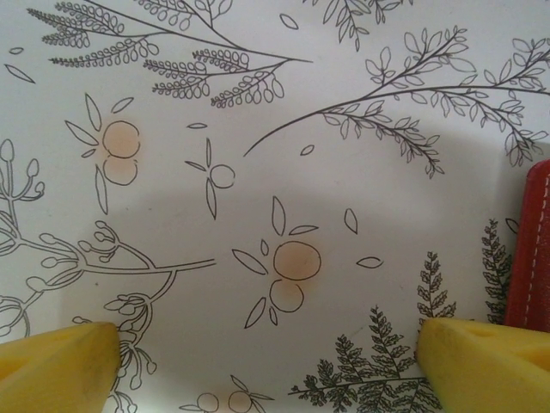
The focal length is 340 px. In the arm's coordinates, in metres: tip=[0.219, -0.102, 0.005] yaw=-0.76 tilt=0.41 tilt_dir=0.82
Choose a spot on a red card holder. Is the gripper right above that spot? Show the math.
Red card holder: pixel (528, 307)
Going straight down, the gripper lands at: (284, 329)
Error right in the image ≈ 0.062 m
Error up in the image ≈ 0.008 m
Image right, in the arm's axes = (cos(yaw), sin(yaw)) = (cos(-0.76), sin(-0.76)) = (0.725, -0.689)
Image up, in the arm's axes = (-sin(yaw), cos(yaw)) = (0.689, 0.725)
Move = error right × image right + error up × image up = 0.062 × (0.725, -0.689) + 0.008 × (0.689, 0.725) = (0.050, -0.037) m
Target = tip + move = (0.219, -0.102) + (0.050, -0.037) = (0.269, -0.139) m
Length of the move = √(0.050² + (-0.037)²) = 0.062 m
Lined up (within 0.02 m)? 0.062 ≥ 0.02, so no
